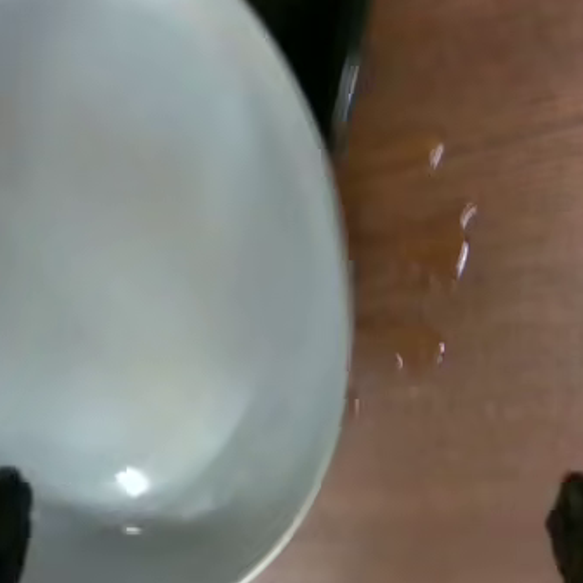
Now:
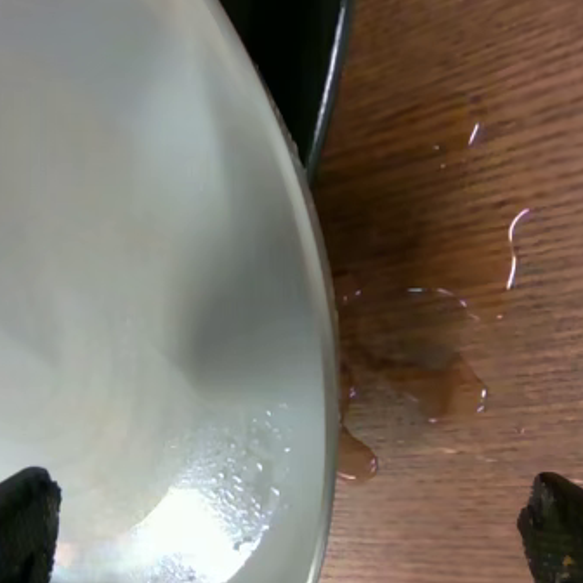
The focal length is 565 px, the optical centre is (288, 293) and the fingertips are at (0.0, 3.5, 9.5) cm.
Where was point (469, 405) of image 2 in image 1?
[430, 355]
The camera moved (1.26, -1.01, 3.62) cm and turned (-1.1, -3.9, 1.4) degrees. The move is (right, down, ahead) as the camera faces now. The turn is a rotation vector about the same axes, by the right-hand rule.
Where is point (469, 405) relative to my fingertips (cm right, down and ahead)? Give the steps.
In image 1: (430, 355)
Lens distortion: small
With the camera's turn undone = (430, 355) rotated by (1.1, 3.9, -1.4) degrees = (473, 341)
Shift in y = 341 - 405 = -64 px
Pixels from centre = 341 - 293 = 48 px
Depth = (focal length × move down - pixels from centre × move ahead) / shift = (565 × (-1.01) - 48 × 3.62) / (-64) = (-570.65 - 173.76) / (-64) = -744.41 / (-64) = 11.6 cm
Right of the camera = (x - centre x) × depth / focal length = (469 - 288) × 11.6 / 565 = 3.7 cm
Down from the camera = (y - centre y) × depth / focal length = (405 - 293) × 11.6 / 565 = 2.3 cm
From the fingertips = (right, down, depth) - fingertips = (3.7, 2.3, 11.6) - (0.0, 3.5, 9.5) = (3.7, -1.2, 2.1) cm
Between the fingers? no
